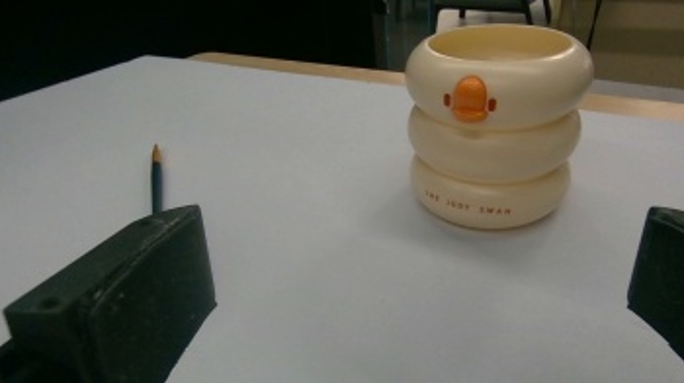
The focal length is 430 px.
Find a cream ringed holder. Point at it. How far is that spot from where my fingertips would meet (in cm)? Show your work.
Where the fingertips would meet: at (431, 258), depth ≈ 11.2 cm
Cream ringed holder: at (497, 122), depth ≈ 21.1 cm
Forward = object depth − fingertip depth = 21.1 − 11.2 = 9.9 cm
Right of the fingertips ≈ 4.1 cm
Down from the fingertips ≈ -6.2 cm
Distance = √(forward² + right² + down²) = √(9.9² + 4.1² + (-6.2)²) = 12.4 cm
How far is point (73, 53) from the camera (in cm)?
100.9
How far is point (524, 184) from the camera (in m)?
0.239
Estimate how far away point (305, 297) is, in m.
0.222
